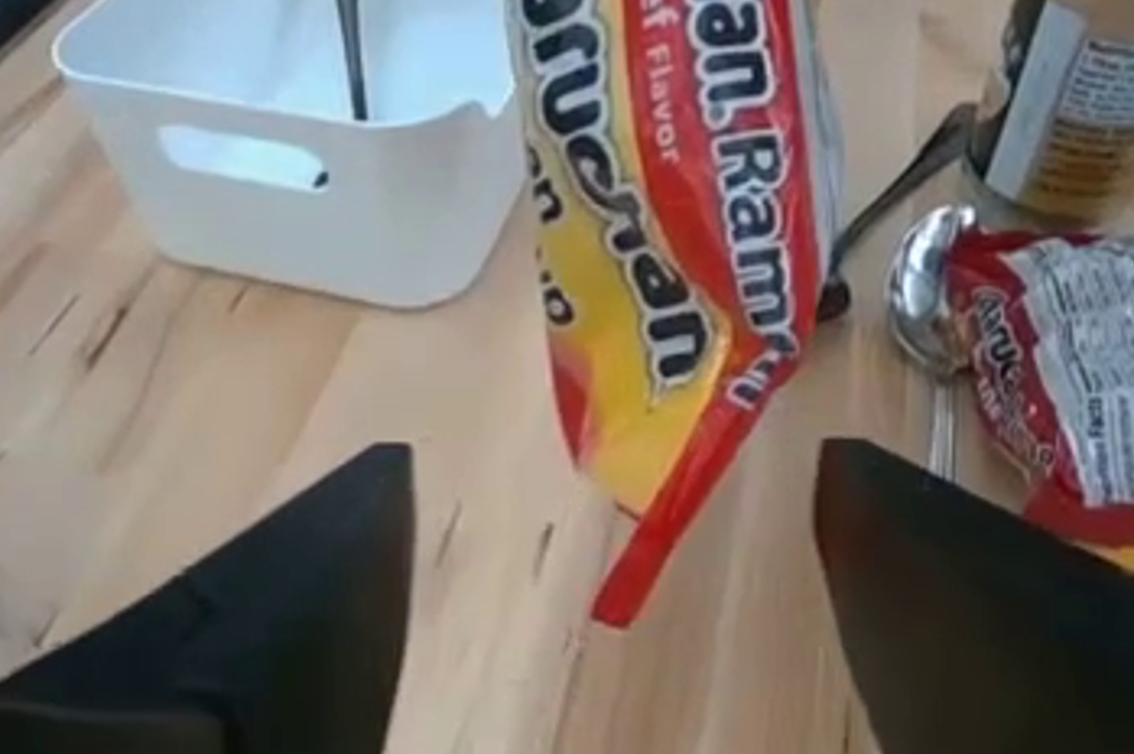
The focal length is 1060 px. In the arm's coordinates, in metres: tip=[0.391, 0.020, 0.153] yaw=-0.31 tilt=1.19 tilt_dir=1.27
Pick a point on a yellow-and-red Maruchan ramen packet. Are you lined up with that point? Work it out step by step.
Yellow-and-red Maruchan ramen packet: at (677, 115)
Where the gripper would land if it went straight down: below the picture
Offset right in the picture ≈ 0.009 m
Offset up in the picture ≈ 0.051 m
Picture right, in the arm's axes = (cos(yaw), sin(yaw)) = (cos(-0.31), sin(-0.31)) = (0.952, -0.305)
Picture up, in the arm's axes = (-sin(yaw), cos(yaw)) = (0.305, 0.952)
Move = offset right × picture right + offset up × picture up = 0.009 × (0.952, -0.305) + 0.051 × (0.305, 0.952) = (0.024, 0.046) m
Goal = tip + move = (0.391, 0.020) + (0.024, 0.046) = (0.415, 0.066) m
Distance to move = √(0.024² + 0.046²) = 0.052 m
Lined up (within 0.02 m)? 0.052 ≥ 0.02, so no
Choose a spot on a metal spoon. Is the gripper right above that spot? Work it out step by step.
Metal spoon: at (914, 300)
Where the gripper would land if it went straight down: below the picture
Offset right in the picture ≈ 0.104 m
Offset up in the picture ≈ 0.179 m
Picture right, in the arm's axes = (cos(yaw), sin(yaw)) = (cos(-0.31), sin(-0.31)) = (0.952, -0.305)
Picture up, in the arm's axes = (-sin(yaw), cos(yaw)) = (0.305, 0.952)
Move = offset right × picture right + offset up × picture up = 0.104 × (0.952, -0.305) + 0.179 × (0.305, 0.952) = (0.154, 0.139) m
Goal = tip + move = (0.391, 0.020) + (0.154, 0.139) = (0.545, 0.159) m
Distance to move = √(0.154² + 0.139²) = 0.207 m
Lined up (within 0.02 m)? 0.207 ≥ 0.02, so no
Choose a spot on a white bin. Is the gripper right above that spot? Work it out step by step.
White bin: at (303, 196)
Where the gripper would land if it went straight down: below the picture
Offset right in the picture ≈ -0.086 m
Offset up in the picture ≈ 0.196 m
Picture right, in the arm's axes = (cos(yaw), sin(yaw)) = (cos(-0.31), sin(-0.31)) = (0.952, -0.305)
Picture up, in the arm's axes = (-sin(yaw), cos(yaw)) = (0.305, 0.952)
Move = offset right × picture right + offset up × picture up = -0.086 × (0.952, -0.305) + 0.196 × (0.305, 0.952) = (-0.022, 0.213) m
Goal = tip + move = (0.391, 0.020) + (-0.022, 0.213) = (0.369, 0.233) m
Distance to move = √((-0.022)² + 0.213²) = 0.214 m
Lined up (within 0.02 m)? 0.214 ≥ 0.02, so no
